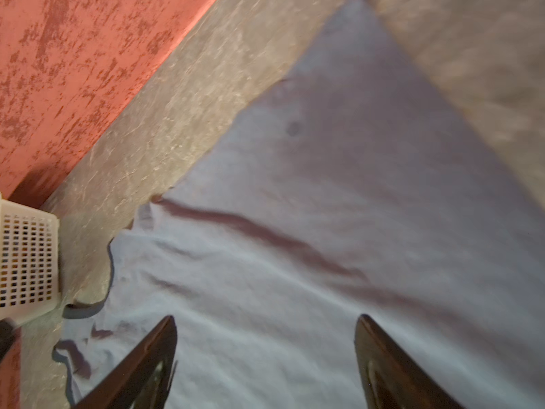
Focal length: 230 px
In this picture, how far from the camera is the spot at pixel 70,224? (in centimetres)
That's 47.9 centimetres.
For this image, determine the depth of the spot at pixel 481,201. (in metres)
The camera is 0.158 metres from the spot at pixel 481,201.
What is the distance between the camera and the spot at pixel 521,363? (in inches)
5.7 inches or so.
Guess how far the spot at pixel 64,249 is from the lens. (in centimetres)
Maybe 48.4 centimetres.
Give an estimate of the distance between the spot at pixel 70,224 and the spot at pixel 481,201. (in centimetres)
They're about 66.4 centimetres apart.
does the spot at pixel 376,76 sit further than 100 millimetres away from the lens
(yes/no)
yes
